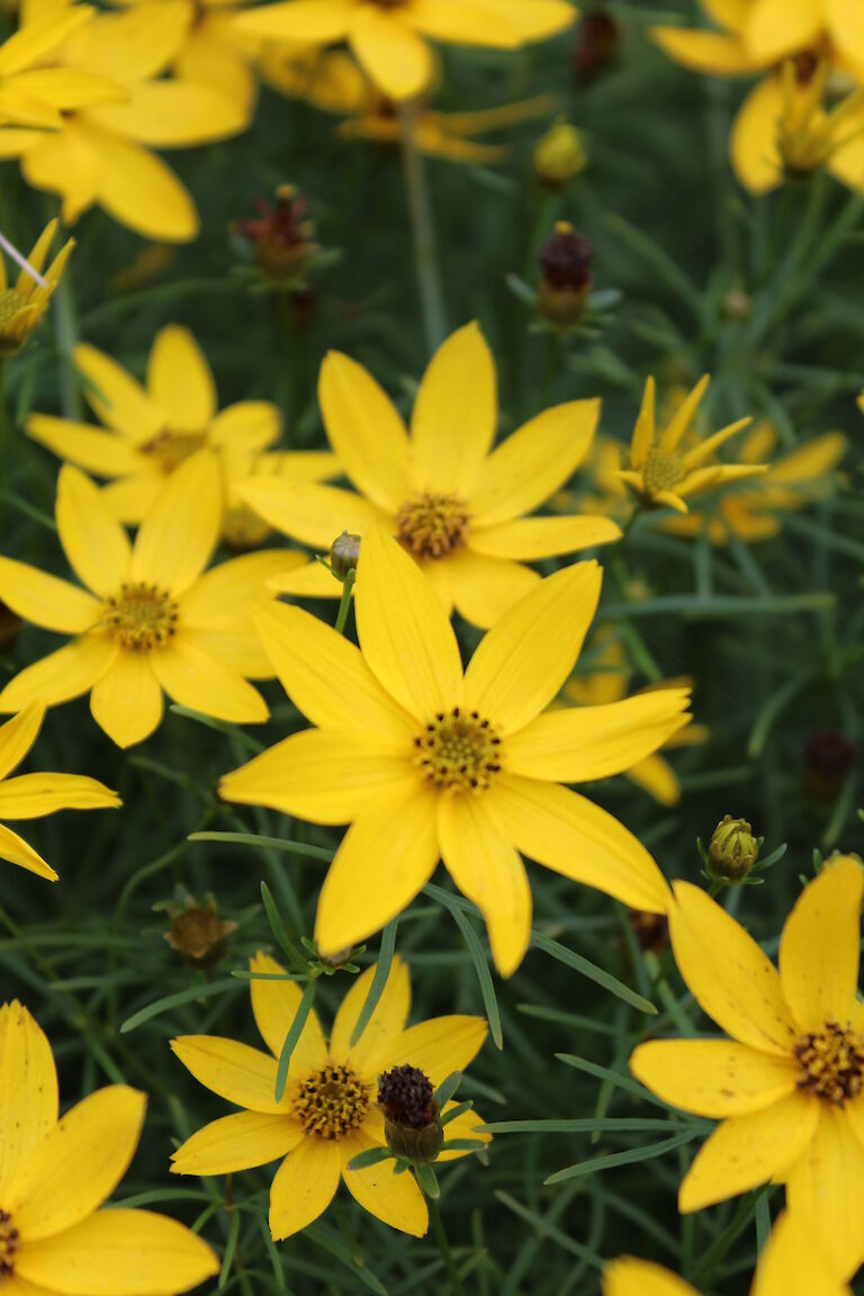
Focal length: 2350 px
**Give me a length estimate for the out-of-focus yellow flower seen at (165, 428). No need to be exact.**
approximately 0.04 m

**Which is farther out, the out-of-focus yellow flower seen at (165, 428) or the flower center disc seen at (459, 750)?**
the out-of-focus yellow flower

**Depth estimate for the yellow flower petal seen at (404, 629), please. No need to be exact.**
approximately 0.24 m

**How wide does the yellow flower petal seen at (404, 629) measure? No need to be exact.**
approximately 0.01 m

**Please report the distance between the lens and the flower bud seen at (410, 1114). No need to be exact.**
approximately 0.22 m

